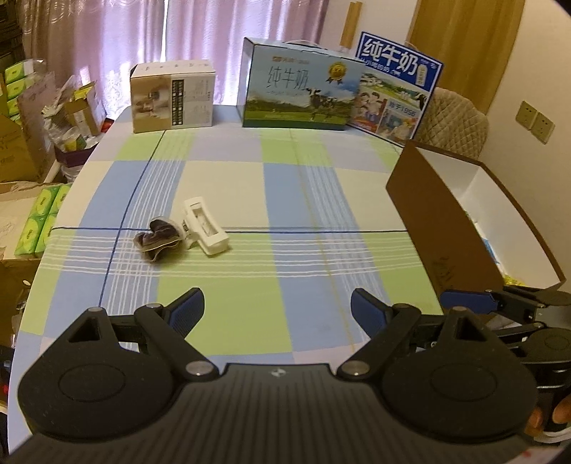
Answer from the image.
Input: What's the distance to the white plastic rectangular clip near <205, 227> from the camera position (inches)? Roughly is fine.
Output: roughly 13 in
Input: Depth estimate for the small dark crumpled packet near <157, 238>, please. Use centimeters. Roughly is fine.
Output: roughly 28 cm
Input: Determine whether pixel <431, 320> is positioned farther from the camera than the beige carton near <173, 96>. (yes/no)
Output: no
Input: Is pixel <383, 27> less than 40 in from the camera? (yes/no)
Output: yes
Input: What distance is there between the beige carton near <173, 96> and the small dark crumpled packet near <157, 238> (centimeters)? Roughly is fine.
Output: roughly 36 cm
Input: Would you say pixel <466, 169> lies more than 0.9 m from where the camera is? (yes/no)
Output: no
